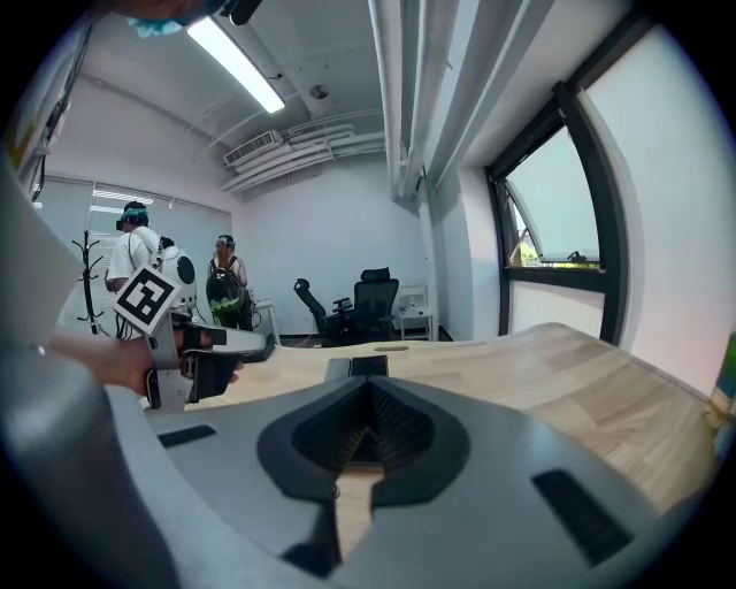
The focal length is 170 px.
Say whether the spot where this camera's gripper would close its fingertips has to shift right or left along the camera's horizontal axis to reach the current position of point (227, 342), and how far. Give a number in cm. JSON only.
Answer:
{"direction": "left", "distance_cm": 16.5}

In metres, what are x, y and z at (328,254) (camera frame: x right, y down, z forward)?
(-0.556, -0.528, 2.394)

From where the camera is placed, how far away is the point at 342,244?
7.710ft

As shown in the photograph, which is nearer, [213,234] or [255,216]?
[213,234]

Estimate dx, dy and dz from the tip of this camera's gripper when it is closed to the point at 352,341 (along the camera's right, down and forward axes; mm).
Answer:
(-133, 400, 1460)

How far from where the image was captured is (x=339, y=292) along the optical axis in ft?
7.983

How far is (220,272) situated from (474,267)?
221.0 centimetres

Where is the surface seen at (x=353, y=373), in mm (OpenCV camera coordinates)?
(-25, 146, 294)

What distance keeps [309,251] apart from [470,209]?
2.074m

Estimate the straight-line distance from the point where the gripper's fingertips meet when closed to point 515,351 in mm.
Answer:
524

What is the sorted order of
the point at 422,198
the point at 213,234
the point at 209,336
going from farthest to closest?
the point at 213,234, the point at 422,198, the point at 209,336

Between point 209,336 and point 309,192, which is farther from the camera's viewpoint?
point 309,192

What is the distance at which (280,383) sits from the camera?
40.4 centimetres

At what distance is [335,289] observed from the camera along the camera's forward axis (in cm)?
243.9

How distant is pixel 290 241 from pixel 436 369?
2634 mm

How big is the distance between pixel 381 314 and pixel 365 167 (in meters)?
2.074

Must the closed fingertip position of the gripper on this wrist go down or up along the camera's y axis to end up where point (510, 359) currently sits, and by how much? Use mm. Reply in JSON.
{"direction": "down", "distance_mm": 123}

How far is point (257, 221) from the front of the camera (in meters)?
2.494

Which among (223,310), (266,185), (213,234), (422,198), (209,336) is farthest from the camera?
(266,185)

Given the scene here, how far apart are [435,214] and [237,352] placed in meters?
2.251

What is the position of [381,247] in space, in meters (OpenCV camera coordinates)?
(0.183, -0.594, 2.282)

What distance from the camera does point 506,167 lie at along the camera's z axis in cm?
82.9

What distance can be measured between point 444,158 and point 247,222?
9.906ft

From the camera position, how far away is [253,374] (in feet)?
1.481

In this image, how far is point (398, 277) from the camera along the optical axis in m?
2.288

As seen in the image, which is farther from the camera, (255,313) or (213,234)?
(213,234)

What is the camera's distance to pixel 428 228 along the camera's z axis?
1.746 meters
